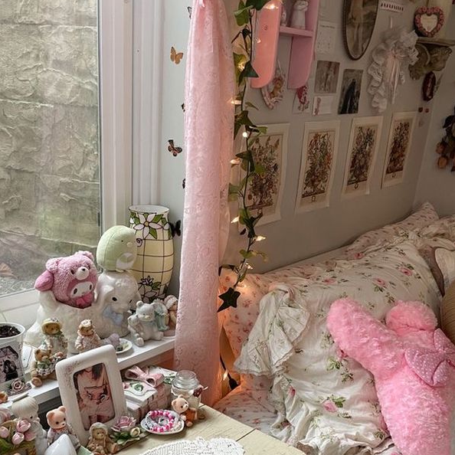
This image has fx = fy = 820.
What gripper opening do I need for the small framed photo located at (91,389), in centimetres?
10.6 centimetres
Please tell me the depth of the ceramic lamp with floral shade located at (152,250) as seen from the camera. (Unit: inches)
64.7 inches
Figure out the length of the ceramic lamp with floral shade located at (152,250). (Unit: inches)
7.4 inches
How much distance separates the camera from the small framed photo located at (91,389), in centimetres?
137.2 centimetres
